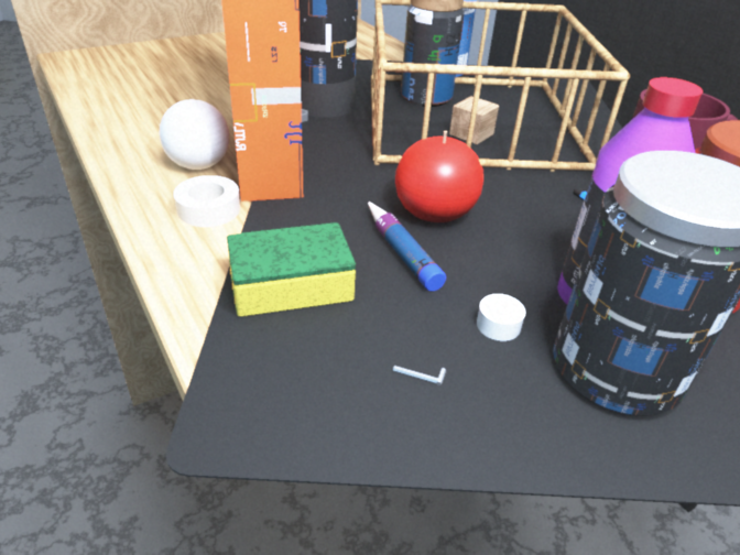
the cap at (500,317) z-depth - 418 millimetres
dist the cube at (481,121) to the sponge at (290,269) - 331 millimetres
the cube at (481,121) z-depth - 648 millimetres
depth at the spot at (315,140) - 655 millimetres
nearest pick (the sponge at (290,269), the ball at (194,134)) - The sponge
